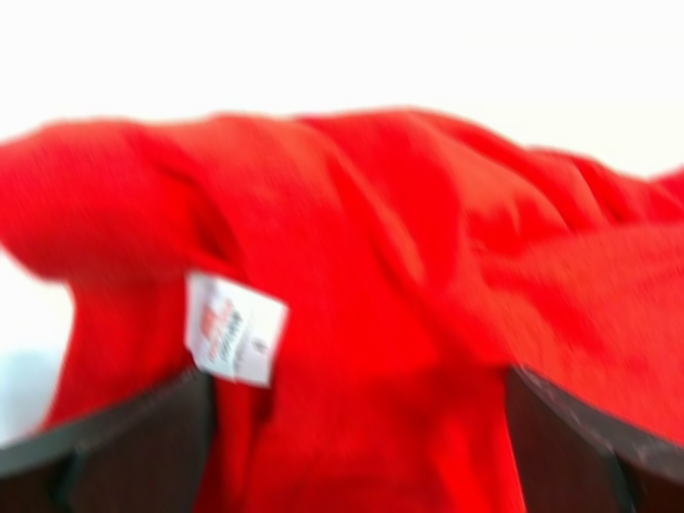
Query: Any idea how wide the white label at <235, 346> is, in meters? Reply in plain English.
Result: Somewhere near 0.024 m.
